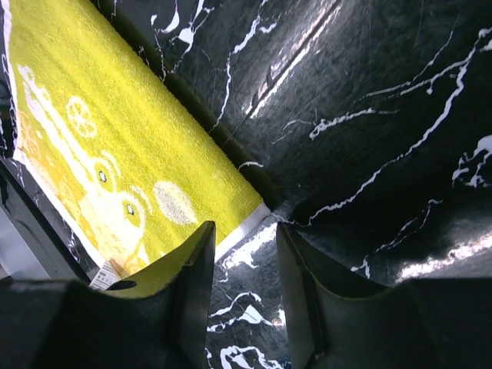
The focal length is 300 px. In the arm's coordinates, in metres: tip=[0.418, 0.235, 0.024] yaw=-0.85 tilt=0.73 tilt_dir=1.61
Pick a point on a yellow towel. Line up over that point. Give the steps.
Yellow towel: pixel (134, 173)
Spot straight below the gripper: (256, 218)
Error right in the image ≈ -0.100 m
Error up in the image ≈ 0.003 m
Image right, in the arm's axes = (cos(yaw), sin(yaw)) = (cos(-0.85), sin(-0.85)) = (0.660, -0.751)
Image up, in the arm's axes = (-sin(yaw), cos(yaw)) = (0.751, 0.660)
Move = error right × image right + error up × image up = -0.100 × (0.660, -0.751) + 0.003 × (0.751, 0.660) = (-0.064, 0.077) m
New position = tip + move = (0.418, 0.235) + (-0.064, 0.077) = (0.354, 0.312) m
Length of the move = √((-0.064)² + 0.077²) = 0.100 m
Lined up before moving (within 0.02 m)? 0.100 ≥ 0.02, so no
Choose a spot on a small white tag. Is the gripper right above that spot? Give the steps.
Small white tag: pixel (106, 276)
Spot straight below the gripper: (256, 218)
Error right in the image ≈ -0.186 m
Error up in the image ≈ -0.132 m
Image right, in the arm's axes = (cos(yaw), sin(yaw)) = (cos(-0.85), sin(-0.85)) = (0.660, -0.751)
Image up, in the arm's axes = (-sin(yaw), cos(yaw)) = (0.751, 0.660)
Move = error right × image right + error up × image up = -0.186 × (0.660, -0.751) + (-0.132) × (0.751, 0.660) = (-0.222, 0.053) m
New position = tip + move = (0.418, 0.235) + (-0.222, 0.053) = (0.196, 0.288) m
Length of the move = √((-0.222)² + 0.053²) = 0.228 m
Lined up (within 0.02 m)? 0.228 ≥ 0.02, so no
